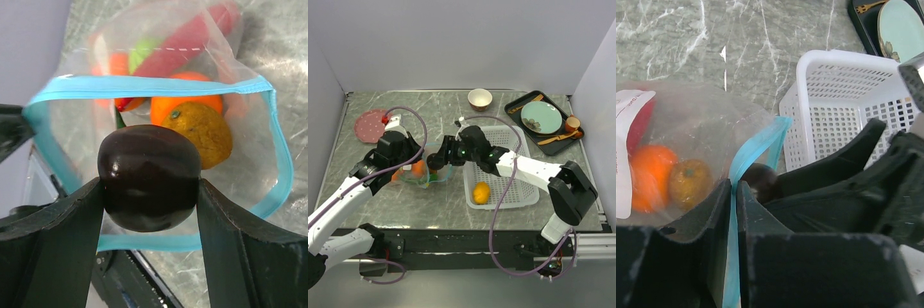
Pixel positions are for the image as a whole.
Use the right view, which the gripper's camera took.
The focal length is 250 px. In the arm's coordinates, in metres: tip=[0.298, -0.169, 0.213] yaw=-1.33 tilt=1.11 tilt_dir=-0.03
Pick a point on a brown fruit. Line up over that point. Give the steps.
Brown fruit: at (690, 182)
Going straight down, the gripper lands at: (686, 189)
Error right in the image: about 0.004 m
Error up in the image: about 0.006 m
Image right, in the arm's axes = (cos(yaw), sin(yaw)) = (cos(-1.33), sin(-1.33)) = (0.238, -0.971)
Image up, in the arm's axes = (-sin(yaw), cos(yaw)) = (0.971, 0.238)
Move = error right * image right + error up * image up = 0.004 * (0.238, -0.971) + 0.006 * (0.971, 0.238) = (0.007, -0.002) m
New position = tip + move = (0.298, -0.169) + (0.007, -0.002) = (0.305, -0.171) m
Length of the move = sqrt(0.007^2 + (-0.002)^2) = 0.007 m
Lined up before the move (within 0.02 m)? 0.007 < 0.02, so yes
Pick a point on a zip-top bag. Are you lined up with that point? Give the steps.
Zip-top bag: at (701, 122)
Going straight down, the gripper lands at: (686, 189)
Error right in the image: about 0.039 m
Error up in the image: about 0.095 m
Image right, in the arm's axes = (cos(yaw), sin(yaw)) = (cos(-1.33), sin(-1.33)) = (0.238, -0.971)
Image up, in the arm's axes = (-sin(yaw), cos(yaw)) = (0.971, 0.238)
Move = error right * image right + error up * image up = 0.039 * (0.238, -0.971) + 0.095 * (0.971, 0.238) = (0.102, -0.015) m
New position = tip + move = (0.298, -0.169) + (0.102, -0.015) = (0.400, -0.184) m
Length of the move = sqrt(0.102^2 + (-0.015)^2) = 0.103 m
Lined up (within 0.02 m)? 0.103 >= 0.02, so no
